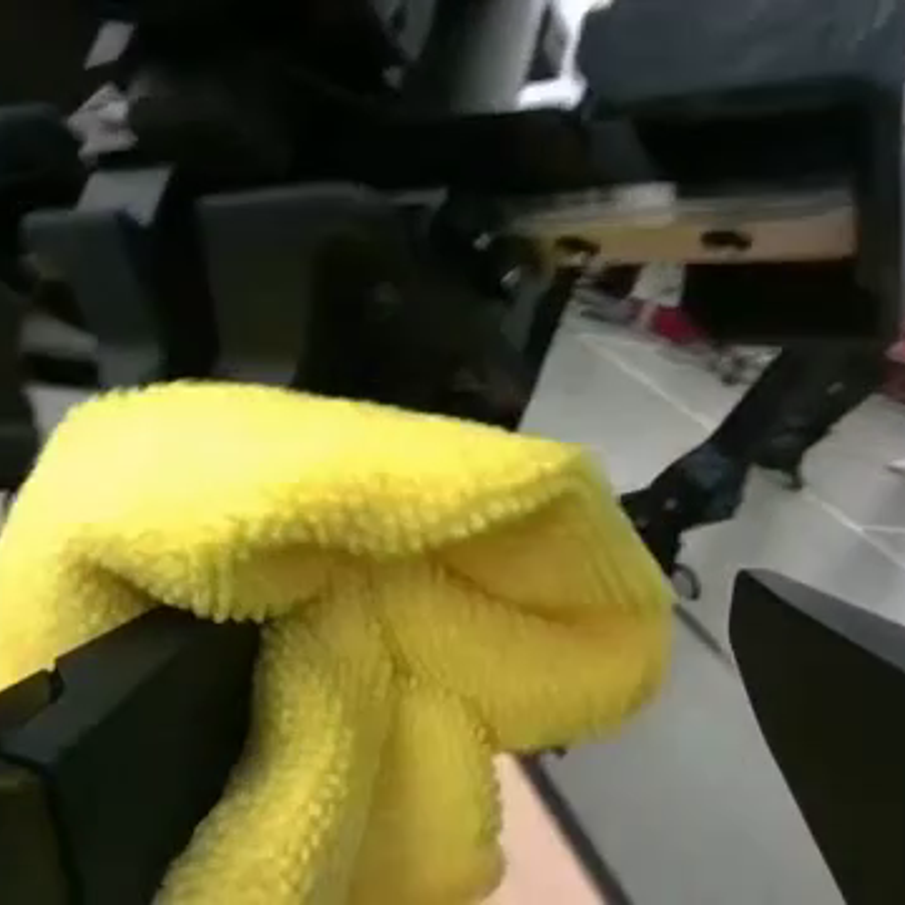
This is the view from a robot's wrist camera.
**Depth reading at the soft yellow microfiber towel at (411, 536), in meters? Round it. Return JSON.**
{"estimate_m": 0.08}

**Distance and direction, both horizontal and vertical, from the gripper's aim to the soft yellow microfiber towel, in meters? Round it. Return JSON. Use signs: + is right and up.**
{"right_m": -0.01, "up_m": 0.02}

